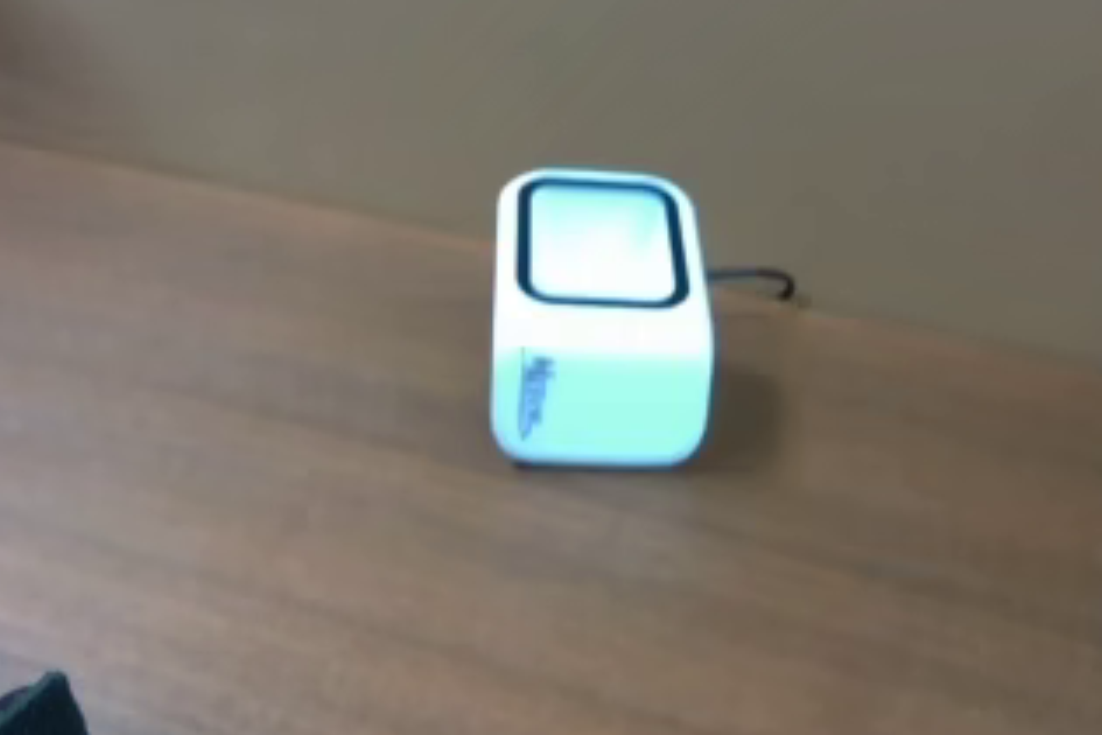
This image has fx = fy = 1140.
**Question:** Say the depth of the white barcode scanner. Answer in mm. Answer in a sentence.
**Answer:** The depth is 453 mm.

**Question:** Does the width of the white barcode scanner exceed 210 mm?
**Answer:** no

